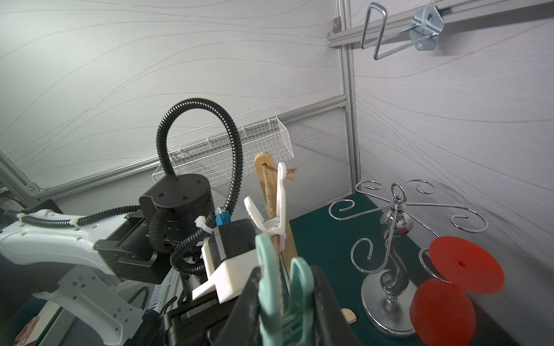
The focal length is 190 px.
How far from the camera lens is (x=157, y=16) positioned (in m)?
0.49

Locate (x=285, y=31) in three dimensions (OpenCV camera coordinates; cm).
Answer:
(0.5, -37.8, 57.3)

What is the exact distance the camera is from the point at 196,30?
0.52 m

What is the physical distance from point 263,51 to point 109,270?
0.58 m

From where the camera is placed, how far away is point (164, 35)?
1.657ft

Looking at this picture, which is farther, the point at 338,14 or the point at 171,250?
the point at 338,14

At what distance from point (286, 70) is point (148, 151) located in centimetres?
49.0

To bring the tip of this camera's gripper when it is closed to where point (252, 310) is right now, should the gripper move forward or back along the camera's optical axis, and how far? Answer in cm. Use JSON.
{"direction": "back", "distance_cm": 3.1}

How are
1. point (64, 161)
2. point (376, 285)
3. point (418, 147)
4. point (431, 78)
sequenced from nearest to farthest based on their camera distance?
point (431, 78)
point (418, 147)
point (376, 285)
point (64, 161)

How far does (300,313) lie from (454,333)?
14.97 inches

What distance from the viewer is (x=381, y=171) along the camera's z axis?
25.92 inches

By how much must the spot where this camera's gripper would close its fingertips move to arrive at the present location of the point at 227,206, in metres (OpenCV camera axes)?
(-0.055, -0.017, 0.095)

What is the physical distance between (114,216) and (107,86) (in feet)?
1.38

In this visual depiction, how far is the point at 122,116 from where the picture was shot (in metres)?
0.55

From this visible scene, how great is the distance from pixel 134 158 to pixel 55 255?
377mm

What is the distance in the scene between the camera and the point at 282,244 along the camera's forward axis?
0.16 m

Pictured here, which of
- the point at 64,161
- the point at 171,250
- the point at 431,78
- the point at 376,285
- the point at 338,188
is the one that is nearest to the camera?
the point at 171,250

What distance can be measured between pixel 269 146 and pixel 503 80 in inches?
20.90

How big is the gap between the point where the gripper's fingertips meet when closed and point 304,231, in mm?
687

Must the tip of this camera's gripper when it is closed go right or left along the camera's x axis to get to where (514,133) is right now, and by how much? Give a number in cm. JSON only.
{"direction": "right", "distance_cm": 35.6}

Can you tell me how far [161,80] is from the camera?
0.54m

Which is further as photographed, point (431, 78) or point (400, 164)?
point (400, 164)

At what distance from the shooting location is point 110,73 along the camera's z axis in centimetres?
50.2

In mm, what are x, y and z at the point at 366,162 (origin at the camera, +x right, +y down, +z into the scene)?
(309, -20, 727)

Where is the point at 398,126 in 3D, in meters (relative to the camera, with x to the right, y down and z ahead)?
(0.307, -0.107, 0.524)

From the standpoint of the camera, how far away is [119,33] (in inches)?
18.88

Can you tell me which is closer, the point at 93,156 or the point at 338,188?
the point at 93,156
